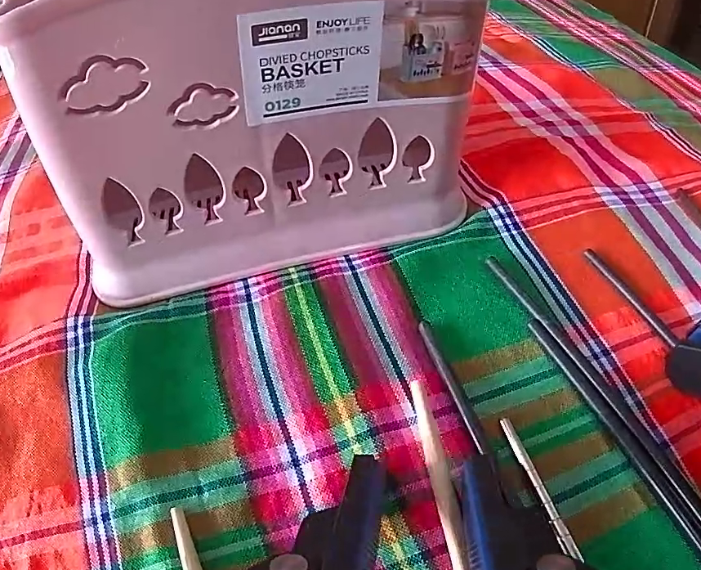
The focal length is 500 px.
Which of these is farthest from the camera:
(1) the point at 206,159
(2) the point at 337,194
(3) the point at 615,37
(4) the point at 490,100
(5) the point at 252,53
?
(3) the point at 615,37

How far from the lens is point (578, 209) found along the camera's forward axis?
188 mm

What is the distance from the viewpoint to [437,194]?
0.177 m

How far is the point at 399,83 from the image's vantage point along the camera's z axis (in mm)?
139

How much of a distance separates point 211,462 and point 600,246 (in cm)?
15.5

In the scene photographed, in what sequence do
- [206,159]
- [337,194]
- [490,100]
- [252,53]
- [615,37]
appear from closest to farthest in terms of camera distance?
[252,53] < [206,159] < [337,194] < [490,100] < [615,37]

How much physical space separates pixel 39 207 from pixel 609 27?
1.493ft

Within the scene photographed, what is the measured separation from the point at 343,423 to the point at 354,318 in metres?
0.036

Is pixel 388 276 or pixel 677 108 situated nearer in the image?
pixel 388 276

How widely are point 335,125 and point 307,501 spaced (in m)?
0.106

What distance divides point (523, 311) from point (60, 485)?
0.155m

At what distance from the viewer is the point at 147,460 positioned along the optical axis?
0.418 ft

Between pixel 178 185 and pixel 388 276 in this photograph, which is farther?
pixel 388 276

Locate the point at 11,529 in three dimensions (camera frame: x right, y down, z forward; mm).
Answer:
(-106, 67, 112)

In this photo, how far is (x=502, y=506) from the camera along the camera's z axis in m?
0.089

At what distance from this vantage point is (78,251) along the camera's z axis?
18.5 centimetres

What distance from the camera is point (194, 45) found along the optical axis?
0.379 feet

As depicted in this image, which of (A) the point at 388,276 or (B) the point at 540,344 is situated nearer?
(B) the point at 540,344

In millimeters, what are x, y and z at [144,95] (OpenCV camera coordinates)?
(-57, -52, 122)

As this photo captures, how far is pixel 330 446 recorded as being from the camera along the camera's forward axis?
0.129 meters

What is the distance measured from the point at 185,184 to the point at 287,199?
0.034 meters

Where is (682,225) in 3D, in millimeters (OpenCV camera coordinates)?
(143, -30, 184)

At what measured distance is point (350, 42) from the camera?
12.6 centimetres
